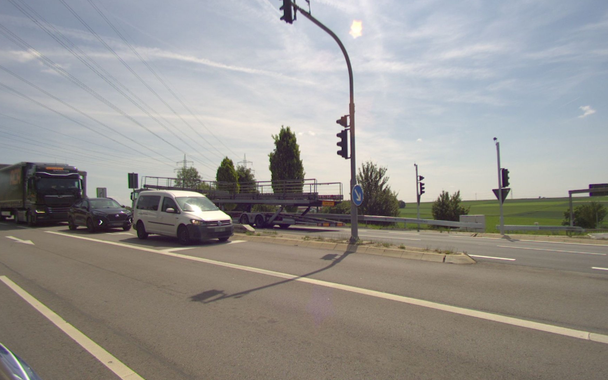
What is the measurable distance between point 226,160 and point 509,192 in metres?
32.3

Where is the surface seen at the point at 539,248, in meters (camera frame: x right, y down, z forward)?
(7.61, 1.85, 11.36)

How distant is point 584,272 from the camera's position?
679 centimetres

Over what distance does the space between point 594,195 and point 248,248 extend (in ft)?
201

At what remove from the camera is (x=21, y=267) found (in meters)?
7.74

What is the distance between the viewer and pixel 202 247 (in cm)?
1073

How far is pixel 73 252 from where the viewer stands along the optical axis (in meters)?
10.1

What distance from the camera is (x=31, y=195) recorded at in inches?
810

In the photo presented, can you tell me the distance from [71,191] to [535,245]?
24735 millimetres

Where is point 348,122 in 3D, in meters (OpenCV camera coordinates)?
(1.30, -1.95, 10.36)

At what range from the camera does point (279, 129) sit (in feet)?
115

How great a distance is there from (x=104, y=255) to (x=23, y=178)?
17.6m

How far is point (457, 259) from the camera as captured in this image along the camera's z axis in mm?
7738

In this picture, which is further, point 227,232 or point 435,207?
point 435,207

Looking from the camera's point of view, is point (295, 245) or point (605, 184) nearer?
point (295, 245)

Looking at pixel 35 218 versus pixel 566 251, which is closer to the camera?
pixel 566 251

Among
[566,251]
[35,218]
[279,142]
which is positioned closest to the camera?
[566,251]

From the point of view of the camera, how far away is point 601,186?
51.7 meters

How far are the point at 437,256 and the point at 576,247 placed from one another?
25.1ft

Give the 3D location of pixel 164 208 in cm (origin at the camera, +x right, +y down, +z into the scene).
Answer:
(-497, 63, 1230)

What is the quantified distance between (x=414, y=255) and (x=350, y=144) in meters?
3.67

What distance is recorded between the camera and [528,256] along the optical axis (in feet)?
29.8

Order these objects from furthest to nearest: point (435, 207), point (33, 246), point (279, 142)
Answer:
point (435, 207) → point (279, 142) → point (33, 246)
